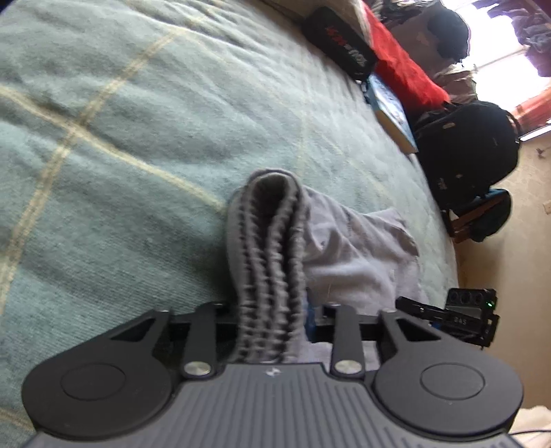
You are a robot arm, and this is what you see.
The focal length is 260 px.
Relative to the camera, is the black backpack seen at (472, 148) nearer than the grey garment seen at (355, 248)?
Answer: no
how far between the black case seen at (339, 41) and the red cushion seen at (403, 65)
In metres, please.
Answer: 0.482
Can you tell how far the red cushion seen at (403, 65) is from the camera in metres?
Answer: 0.701
